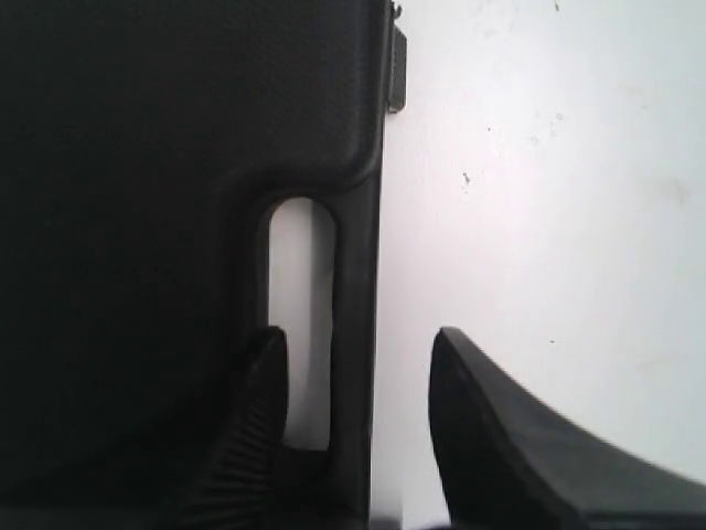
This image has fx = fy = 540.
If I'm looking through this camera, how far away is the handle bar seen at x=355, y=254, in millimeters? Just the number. 174
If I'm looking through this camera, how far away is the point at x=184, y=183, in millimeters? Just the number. 152
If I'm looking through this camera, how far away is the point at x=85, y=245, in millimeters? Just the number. 155
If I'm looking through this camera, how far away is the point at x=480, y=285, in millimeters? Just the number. 210
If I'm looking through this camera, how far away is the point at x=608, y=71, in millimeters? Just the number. 199
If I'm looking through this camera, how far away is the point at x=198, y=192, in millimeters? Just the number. 153
